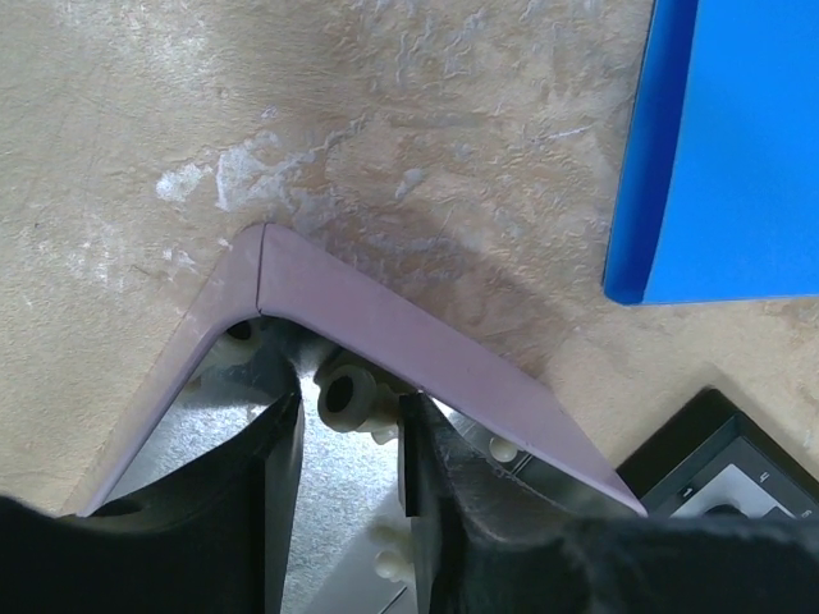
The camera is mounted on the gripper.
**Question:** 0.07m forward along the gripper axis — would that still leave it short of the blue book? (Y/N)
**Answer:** N.

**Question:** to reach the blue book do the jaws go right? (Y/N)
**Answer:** Y.

